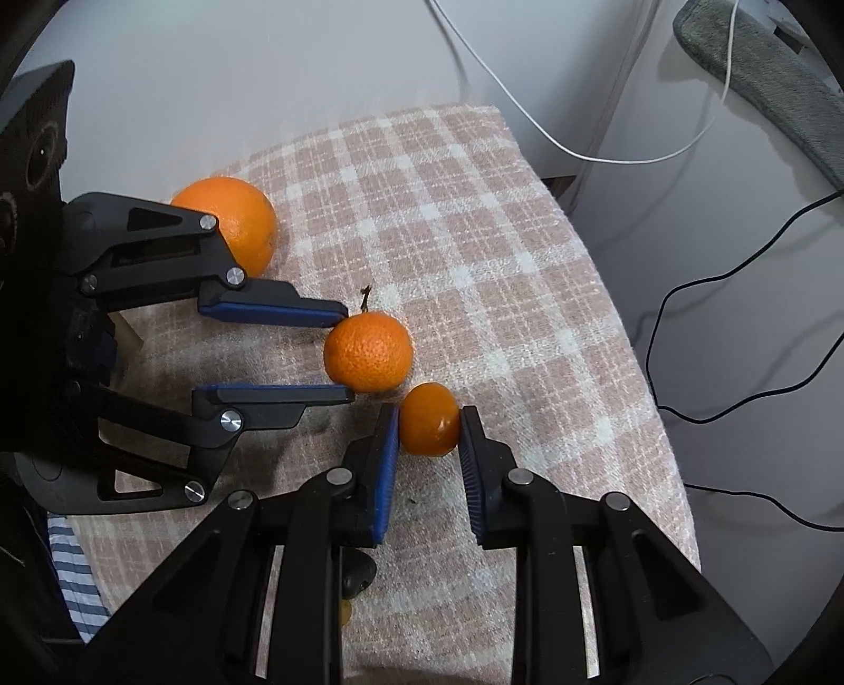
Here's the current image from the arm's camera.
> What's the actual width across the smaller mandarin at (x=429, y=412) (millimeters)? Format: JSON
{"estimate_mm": 22}
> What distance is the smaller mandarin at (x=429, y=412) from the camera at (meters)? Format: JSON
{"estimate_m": 0.112}
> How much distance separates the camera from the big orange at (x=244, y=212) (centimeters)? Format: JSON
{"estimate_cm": 13.2}
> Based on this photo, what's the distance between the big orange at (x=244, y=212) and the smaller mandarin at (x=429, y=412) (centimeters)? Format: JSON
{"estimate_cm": 12.5}
